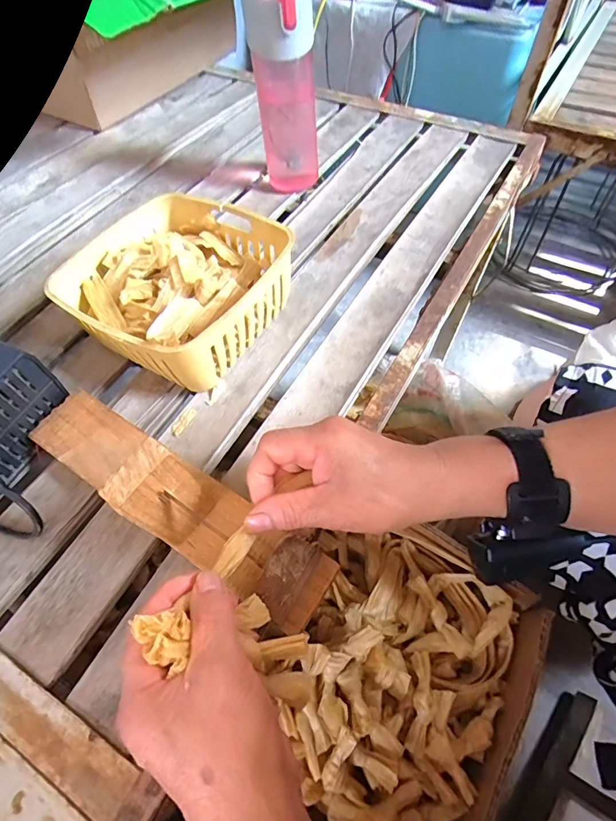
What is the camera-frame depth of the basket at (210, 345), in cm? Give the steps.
Edges: (242, 209), (117, 355)
Actual span across the line of sight ≈ 19.0 cm
Span in pixels = √((242 − 117)² + (355 − 209)²) = 192 px
Focal length ≈ 440 px
Distance = focal length × actual span ÷ span in pixels = 440 × 19.0 ÷ 192 = 43.5 cm
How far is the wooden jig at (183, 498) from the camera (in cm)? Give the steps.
Edges: (52, 410), (319, 603)
Actual span across the line of sight ≈ 23.0 cm
Span in pixels = √((319 − 52)² + (603 − 410)²) = 329 px
Distance = focal length × actual span ÷ span in pixels = 440 × 23.0 ÷ 329 = 30.8 cm
